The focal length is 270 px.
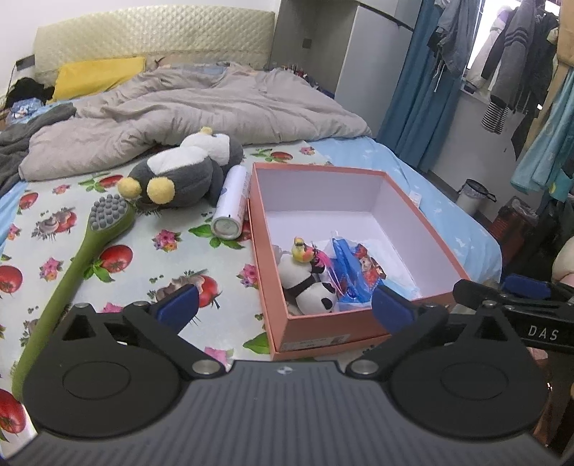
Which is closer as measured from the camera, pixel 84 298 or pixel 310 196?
pixel 84 298

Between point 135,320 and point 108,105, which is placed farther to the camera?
point 108,105

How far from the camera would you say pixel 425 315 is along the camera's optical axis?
0.081 metres

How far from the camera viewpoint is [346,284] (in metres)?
0.374

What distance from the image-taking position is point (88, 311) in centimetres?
7.3

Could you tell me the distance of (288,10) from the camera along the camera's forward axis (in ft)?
5.371

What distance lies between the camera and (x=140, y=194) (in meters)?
0.485

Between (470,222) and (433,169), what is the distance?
183.4cm

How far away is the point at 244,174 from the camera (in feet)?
1.967

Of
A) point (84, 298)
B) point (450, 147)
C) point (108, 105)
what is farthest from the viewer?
point (450, 147)

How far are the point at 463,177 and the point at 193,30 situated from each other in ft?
8.203

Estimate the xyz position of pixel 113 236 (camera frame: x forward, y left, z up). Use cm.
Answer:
(43.3, 32.5, -2.1)

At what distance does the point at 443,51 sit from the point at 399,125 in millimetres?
1276

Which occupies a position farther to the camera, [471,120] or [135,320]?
[471,120]

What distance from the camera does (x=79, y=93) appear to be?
108.7 centimetres

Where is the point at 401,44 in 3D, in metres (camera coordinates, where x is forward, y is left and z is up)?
(1.812, -1.021, 1.606)

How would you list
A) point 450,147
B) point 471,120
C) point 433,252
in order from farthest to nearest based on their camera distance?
point 450,147 > point 471,120 > point 433,252

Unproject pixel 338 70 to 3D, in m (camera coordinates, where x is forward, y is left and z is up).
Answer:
(1.820, -0.406, 1.209)

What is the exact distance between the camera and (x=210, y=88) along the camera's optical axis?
1018mm

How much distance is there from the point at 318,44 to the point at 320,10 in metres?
0.328

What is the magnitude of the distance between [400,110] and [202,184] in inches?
93.55

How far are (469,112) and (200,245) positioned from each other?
2386 millimetres

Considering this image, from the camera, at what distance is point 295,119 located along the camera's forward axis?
0.899m
